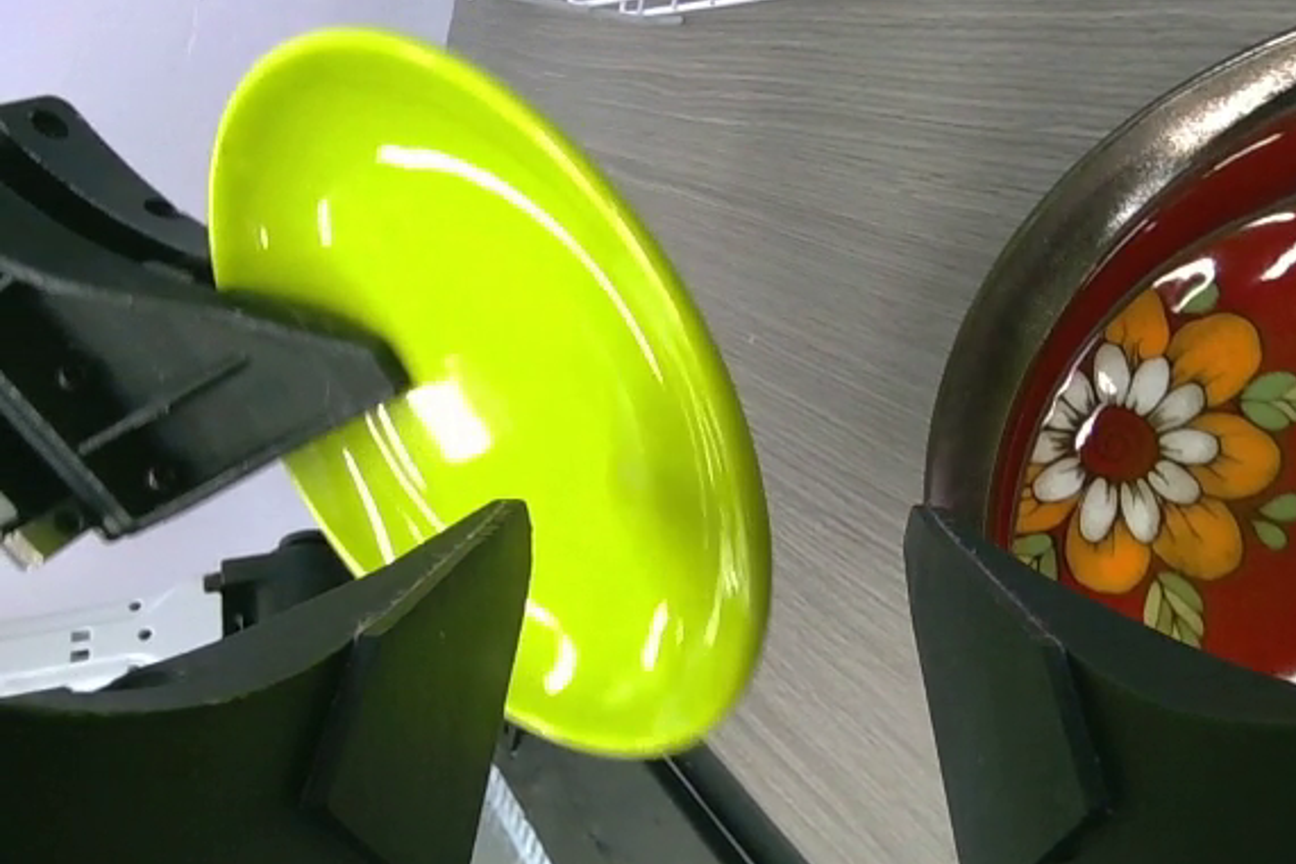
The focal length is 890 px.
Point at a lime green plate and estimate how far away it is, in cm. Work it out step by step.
Location: (391, 191)
Edges: (304, 40), (684, 744)
Apparent size = √((684 − 304)² + (744 − 40)²) = 800 px
Physical size ≈ 13.9 cm
Distance from the camera = focal length × physical size ÷ apparent size = 890 × 13.9 ÷ 800 = 15.5 cm
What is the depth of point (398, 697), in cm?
9.3
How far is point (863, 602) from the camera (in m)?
0.326
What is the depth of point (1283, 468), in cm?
18.9
